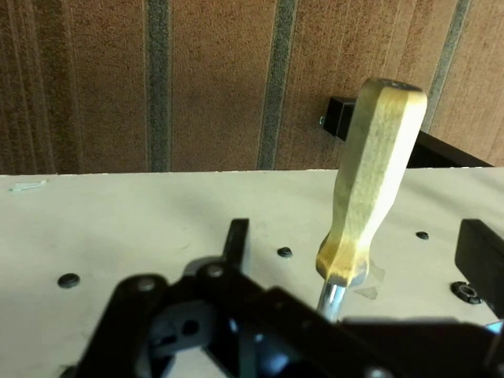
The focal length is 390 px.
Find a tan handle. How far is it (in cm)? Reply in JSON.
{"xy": [390, 106], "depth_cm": 19.0}
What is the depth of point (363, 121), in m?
0.199
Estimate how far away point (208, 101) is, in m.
1.011
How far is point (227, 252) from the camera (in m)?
0.129
